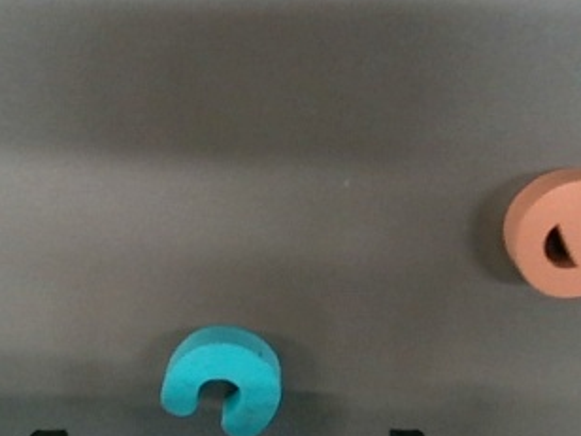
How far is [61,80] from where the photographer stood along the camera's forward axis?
0.445 feet

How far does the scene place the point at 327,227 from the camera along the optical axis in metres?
0.15

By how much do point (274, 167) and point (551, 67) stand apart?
0.186 ft

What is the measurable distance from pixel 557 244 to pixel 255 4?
0.08 meters

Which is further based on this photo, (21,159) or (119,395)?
(119,395)

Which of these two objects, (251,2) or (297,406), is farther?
(297,406)

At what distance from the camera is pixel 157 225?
0.15 metres

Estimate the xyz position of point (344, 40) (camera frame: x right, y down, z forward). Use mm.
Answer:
(10, -33, 136)

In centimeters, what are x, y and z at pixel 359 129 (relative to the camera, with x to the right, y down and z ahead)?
(1.3, -1.7, 14.3)

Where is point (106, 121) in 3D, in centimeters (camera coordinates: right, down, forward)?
(-3.5, -1.9, 13.9)

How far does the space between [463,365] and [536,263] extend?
30 millimetres

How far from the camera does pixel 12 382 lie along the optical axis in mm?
159

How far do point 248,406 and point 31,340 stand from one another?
1.90 inches

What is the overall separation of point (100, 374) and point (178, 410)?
19mm

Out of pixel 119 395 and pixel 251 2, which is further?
pixel 119 395

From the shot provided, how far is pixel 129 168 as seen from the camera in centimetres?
14.3

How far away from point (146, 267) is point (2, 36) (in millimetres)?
53

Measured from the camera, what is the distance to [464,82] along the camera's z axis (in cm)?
14.0

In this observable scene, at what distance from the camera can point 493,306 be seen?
159 millimetres

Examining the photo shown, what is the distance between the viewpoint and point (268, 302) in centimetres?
15.5

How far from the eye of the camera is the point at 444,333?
16.0 centimetres
